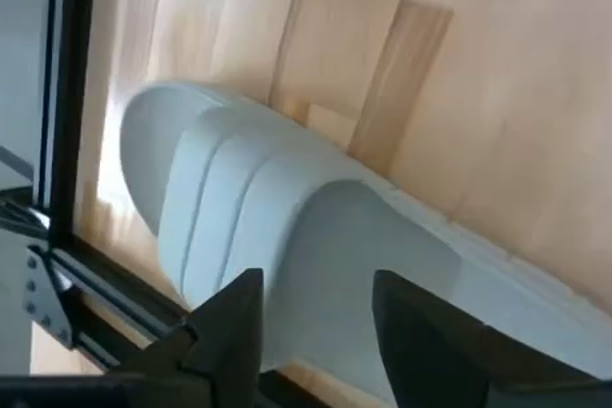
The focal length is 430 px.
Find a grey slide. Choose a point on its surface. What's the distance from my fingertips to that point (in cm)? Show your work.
Where the fingertips would meet: at (319, 287), depth ≈ 11.0 cm
Grey slide: at (356, 288), depth ≈ 19.4 cm
Forward = object depth - fingertip depth = 19.4 - 11.0 = 8.4 cm
Right of the fingertips ≈ 2.4 cm
Down from the fingertips ≈ 1.5 cm
Distance = √(forward² + right² + down²) = √(8.4² + 2.4² + 1.5²) = 8.9 cm
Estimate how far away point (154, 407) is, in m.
0.037
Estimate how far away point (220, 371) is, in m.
0.060
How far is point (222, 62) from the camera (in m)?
0.230
